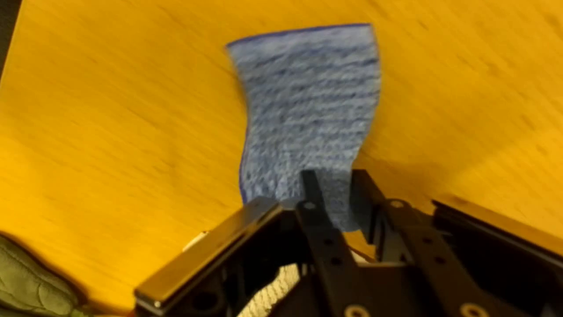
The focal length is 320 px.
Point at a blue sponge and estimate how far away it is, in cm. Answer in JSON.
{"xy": [309, 75], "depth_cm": 15.5}
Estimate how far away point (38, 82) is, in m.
0.169
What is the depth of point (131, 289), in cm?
24.0
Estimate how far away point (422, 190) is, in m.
0.202
